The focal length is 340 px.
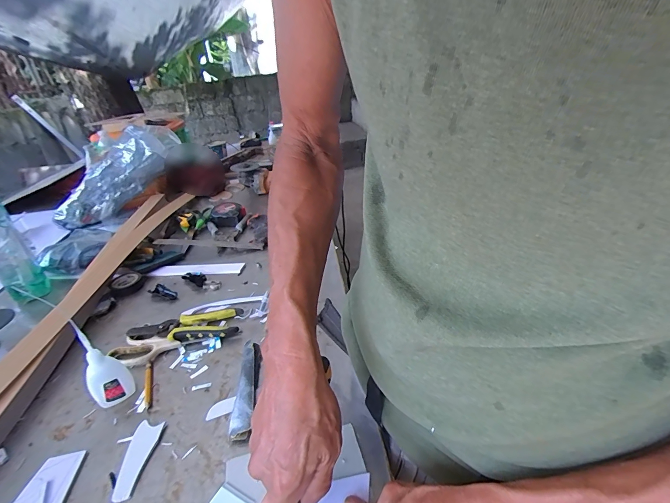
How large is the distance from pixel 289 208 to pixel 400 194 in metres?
0.138

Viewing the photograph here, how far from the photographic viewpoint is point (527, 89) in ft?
0.438

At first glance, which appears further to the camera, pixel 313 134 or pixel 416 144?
pixel 313 134

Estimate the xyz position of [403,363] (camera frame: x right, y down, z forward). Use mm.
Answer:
(51, 83, 250)

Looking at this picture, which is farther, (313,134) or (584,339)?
(313,134)

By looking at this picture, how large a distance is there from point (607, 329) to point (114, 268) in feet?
2.482

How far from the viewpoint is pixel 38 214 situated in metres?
1.038

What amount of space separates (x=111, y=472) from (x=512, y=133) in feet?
1.551

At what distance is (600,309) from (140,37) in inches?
102.01

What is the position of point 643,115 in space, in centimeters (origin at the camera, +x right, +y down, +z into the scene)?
(10.9, -4.8, 11.8)

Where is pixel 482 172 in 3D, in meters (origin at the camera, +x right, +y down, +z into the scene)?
(0.072, -0.039, 0.165)

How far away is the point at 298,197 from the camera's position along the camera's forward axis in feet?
1.103

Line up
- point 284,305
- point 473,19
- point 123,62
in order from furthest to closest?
1. point 123,62
2. point 284,305
3. point 473,19

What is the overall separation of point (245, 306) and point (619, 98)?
21.40 inches

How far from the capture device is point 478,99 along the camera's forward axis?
152mm

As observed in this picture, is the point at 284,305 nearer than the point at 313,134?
Yes

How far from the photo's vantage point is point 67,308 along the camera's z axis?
1.800ft

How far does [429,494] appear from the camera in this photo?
245 millimetres

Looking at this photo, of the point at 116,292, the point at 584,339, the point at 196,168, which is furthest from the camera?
the point at 196,168

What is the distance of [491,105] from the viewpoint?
0.148 metres

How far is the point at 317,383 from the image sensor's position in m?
0.269

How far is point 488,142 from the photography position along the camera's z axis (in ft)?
0.513

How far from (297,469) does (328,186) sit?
25.8cm
